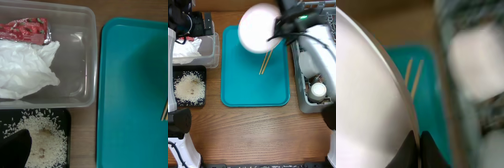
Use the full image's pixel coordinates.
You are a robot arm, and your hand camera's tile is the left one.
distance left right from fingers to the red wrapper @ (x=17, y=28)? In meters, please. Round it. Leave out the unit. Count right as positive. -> -0.18
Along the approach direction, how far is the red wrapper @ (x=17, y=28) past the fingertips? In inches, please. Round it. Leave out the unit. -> 10
